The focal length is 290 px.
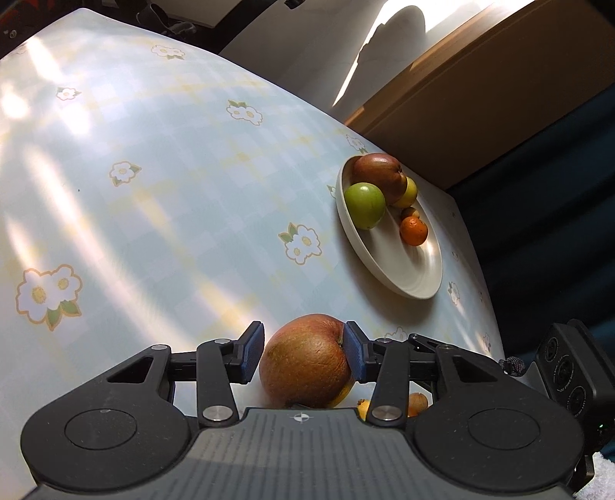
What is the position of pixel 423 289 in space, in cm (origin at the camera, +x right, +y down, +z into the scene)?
(14.6, 3.6, 33.0)

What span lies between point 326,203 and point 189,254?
0.537 ft

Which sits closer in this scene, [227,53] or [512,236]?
[512,236]

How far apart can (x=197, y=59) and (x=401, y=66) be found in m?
0.369

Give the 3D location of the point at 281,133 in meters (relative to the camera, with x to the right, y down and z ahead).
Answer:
(-0.026, -0.145, 0.306)

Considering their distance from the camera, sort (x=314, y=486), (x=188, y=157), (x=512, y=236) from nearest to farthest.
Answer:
1. (x=314, y=486)
2. (x=188, y=157)
3. (x=512, y=236)

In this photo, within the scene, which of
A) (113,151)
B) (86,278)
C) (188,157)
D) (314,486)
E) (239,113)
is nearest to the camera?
(314,486)

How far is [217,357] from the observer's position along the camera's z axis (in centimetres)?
8.7

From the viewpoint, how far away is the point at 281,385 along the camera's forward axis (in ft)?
0.447

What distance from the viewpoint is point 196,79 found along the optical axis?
25.8 cm

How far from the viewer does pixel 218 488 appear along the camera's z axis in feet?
0.125

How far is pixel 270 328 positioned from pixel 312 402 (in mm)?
77

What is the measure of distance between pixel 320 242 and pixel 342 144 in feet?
0.638

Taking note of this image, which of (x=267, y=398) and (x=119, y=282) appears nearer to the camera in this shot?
(x=119, y=282)

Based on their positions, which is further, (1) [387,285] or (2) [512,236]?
(2) [512,236]

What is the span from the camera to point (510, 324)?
0.550 m

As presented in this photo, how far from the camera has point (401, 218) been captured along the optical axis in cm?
38.5

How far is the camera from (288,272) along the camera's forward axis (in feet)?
0.762

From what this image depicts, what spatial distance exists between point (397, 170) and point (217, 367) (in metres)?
0.301

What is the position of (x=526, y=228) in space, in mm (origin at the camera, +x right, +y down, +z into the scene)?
(539, -77, 538)

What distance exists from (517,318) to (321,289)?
1.926ft

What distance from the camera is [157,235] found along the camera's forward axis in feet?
0.571

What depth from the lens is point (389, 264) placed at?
0.324 meters
